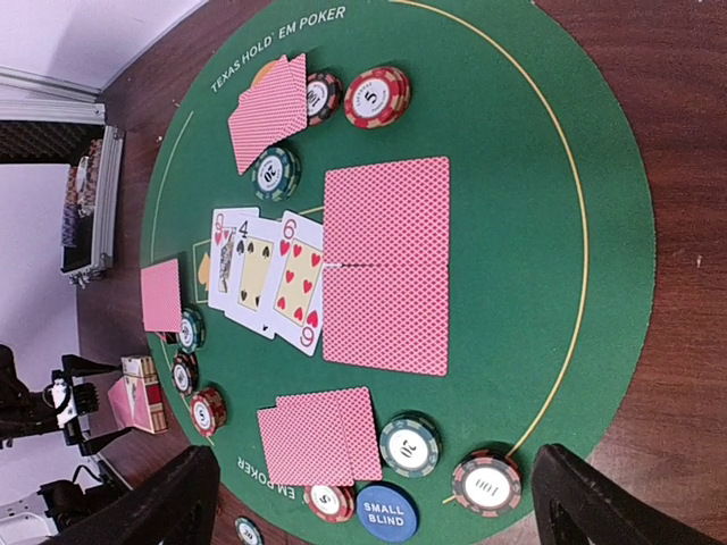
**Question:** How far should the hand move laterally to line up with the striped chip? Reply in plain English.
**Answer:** 2.5in right.

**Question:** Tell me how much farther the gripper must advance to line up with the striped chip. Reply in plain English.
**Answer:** The striped chip: 2.4in.

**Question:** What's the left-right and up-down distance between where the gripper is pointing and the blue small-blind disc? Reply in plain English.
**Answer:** Move the gripper 0.4in right and 6.0in down.

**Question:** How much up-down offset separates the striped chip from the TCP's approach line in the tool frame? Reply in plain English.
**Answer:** 3.7in down relative to the gripper axis.

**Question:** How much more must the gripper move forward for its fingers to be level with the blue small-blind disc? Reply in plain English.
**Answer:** 3.1in more.

